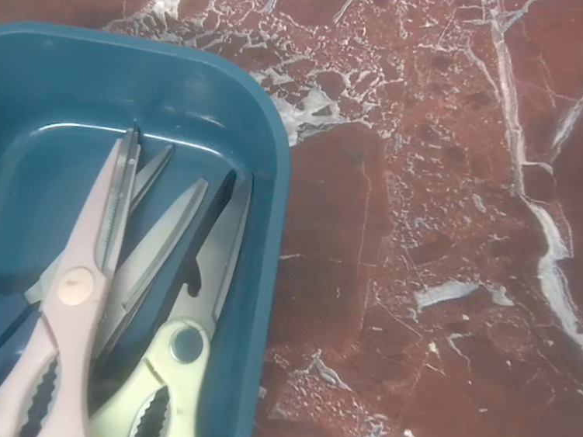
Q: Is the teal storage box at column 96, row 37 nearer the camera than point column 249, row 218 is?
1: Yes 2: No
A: 1
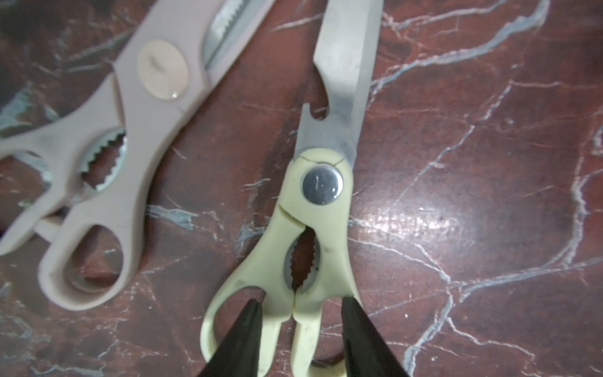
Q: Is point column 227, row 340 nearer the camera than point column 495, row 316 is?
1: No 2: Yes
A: 2
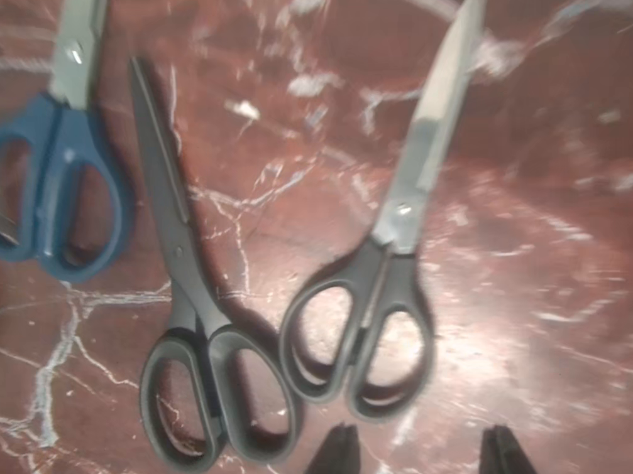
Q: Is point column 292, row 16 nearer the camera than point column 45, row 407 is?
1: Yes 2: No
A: 1
